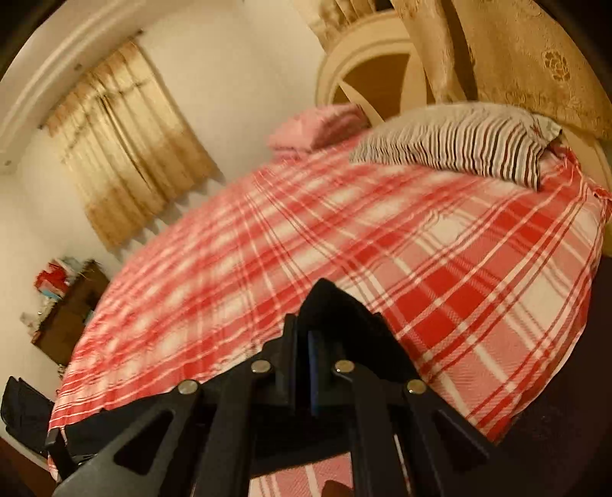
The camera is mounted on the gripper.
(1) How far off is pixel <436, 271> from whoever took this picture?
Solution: The depth is 22.5 cm.
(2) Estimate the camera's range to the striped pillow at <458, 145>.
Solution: I'd say 36.2 cm.
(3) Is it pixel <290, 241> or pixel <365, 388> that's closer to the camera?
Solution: Pixel <365, 388>, it seems.
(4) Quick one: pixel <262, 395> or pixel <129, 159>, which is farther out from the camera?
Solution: Pixel <129, 159> lies farther out.
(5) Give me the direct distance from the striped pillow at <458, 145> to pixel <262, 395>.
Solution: Around 53.8 cm.
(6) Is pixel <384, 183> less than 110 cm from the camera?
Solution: Yep.
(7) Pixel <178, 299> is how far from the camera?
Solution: Somewhere near 55.3 cm.
